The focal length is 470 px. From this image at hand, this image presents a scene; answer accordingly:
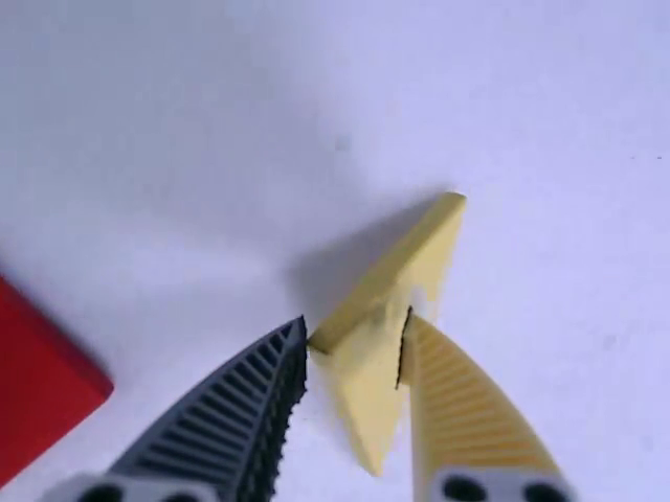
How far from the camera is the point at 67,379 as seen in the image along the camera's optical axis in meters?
0.137

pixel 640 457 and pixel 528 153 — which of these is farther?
pixel 640 457

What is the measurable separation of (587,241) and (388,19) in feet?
0.335

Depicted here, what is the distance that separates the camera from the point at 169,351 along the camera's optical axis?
146 mm

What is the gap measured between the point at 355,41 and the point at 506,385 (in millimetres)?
127

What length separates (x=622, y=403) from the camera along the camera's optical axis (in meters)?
0.182

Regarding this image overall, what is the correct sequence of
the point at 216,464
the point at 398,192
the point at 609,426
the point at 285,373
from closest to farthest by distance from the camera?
the point at 216,464
the point at 285,373
the point at 398,192
the point at 609,426

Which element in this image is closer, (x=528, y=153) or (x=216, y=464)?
(x=216, y=464)

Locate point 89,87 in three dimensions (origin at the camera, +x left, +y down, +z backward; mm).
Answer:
(68, -45, -131)

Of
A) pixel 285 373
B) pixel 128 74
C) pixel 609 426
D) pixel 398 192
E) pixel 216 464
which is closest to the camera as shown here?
pixel 216 464

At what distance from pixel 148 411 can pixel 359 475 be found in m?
0.074

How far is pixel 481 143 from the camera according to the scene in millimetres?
155

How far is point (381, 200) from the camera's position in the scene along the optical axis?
15.1 cm

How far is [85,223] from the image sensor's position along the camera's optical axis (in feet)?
0.445

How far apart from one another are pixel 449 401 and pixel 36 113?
0.425ft

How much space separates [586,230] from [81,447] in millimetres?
181

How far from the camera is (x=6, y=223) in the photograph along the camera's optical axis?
13.2cm

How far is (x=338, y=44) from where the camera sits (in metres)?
0.141

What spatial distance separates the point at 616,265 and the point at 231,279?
5.36 inches

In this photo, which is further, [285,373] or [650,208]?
[650,208]

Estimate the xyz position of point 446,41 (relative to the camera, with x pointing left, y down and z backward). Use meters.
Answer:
(-0.035, -0.065, -0.147)

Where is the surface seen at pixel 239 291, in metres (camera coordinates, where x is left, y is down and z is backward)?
(0.030, 0.013, -0.147)

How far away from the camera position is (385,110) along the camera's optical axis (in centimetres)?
14.7
